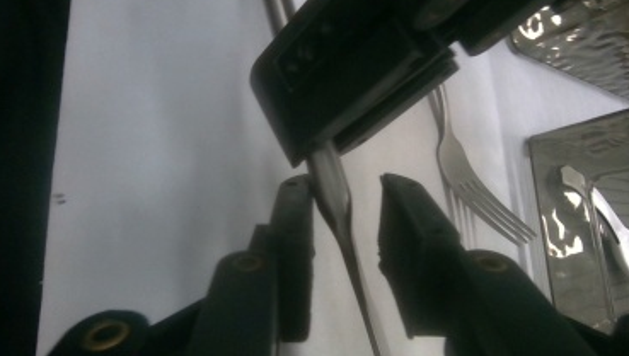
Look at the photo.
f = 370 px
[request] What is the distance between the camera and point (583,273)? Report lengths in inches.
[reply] 7.9 in.
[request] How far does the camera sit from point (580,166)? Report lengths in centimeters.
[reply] 20.7 cm.
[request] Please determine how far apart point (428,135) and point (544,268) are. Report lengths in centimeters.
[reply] 11.8 cm.
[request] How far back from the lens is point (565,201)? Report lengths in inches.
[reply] 8.4 in.
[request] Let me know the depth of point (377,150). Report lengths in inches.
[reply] 6.4 in.
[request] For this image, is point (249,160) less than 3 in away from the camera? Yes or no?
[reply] No.
